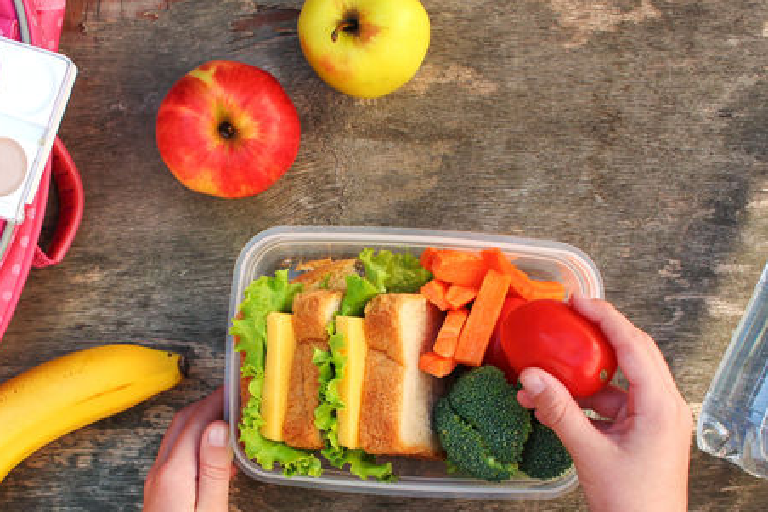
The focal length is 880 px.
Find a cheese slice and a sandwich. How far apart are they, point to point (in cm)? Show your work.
Cheese slice: pixel (352, 380), depth: about 41.5 cm
Sandwich: pixel (338, 366), depth: about 40.5 cm
Offset across the image: about 0.9 cm
Depth offset = 41.5 - 40.5 = 1.0 cm
Total distance = sqrt(offset across the image^2 + depth offset^2) = sqrt(0.9^2 + 1.0^2) = 1.3 cm
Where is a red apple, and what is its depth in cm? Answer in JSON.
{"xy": [226, 130], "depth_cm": 46.0}
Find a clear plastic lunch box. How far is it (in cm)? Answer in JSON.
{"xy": [398, 240], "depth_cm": 46.4}
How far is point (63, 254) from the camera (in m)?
0.48
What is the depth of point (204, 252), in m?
0.50
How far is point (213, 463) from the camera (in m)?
0.43
